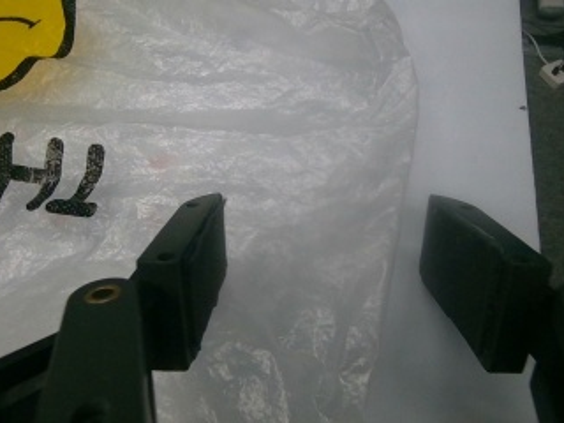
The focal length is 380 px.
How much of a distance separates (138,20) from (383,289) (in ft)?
0.500

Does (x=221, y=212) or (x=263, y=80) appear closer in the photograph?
(x=221, y=212)

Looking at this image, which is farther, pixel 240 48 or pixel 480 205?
pixel 240 48

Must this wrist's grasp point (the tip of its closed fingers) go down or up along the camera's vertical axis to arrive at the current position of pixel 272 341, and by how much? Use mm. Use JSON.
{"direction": "down", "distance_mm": 27}

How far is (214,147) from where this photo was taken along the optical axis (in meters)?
0.137

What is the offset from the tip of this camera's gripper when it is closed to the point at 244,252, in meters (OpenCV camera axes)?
(-0.023, 0.006, 0.002)

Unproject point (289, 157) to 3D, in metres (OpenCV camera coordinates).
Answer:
(0.003, -0.018, 0.131)

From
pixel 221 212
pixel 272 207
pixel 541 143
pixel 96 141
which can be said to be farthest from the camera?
pixel 541 143

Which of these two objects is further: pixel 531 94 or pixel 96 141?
pixel 531 94

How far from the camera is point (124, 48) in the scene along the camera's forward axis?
0.543ft

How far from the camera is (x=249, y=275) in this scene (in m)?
0.111

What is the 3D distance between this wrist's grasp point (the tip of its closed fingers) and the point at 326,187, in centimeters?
1.7

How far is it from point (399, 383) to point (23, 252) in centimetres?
12.5

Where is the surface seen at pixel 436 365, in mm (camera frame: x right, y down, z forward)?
(47, 48, 116)

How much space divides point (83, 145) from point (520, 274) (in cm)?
14.2

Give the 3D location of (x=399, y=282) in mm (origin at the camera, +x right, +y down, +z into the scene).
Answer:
(34, 21, 109)

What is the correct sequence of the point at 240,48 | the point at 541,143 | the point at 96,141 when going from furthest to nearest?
the point at 541,143 → the point at 240,48 → the point at 96,141

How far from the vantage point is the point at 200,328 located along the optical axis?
0.080 meters

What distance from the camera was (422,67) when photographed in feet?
0.532

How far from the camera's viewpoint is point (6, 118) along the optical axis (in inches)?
6.19

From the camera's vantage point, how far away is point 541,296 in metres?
0.070

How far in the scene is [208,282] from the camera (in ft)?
0.284

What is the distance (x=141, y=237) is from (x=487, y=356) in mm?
100

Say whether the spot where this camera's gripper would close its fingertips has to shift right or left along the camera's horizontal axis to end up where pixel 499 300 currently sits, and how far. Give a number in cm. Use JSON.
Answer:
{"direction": "right", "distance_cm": 3.0}

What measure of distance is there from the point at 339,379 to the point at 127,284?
5.5 cm

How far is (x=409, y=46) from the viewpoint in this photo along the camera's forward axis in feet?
0.552

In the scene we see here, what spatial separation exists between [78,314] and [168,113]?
0.102m
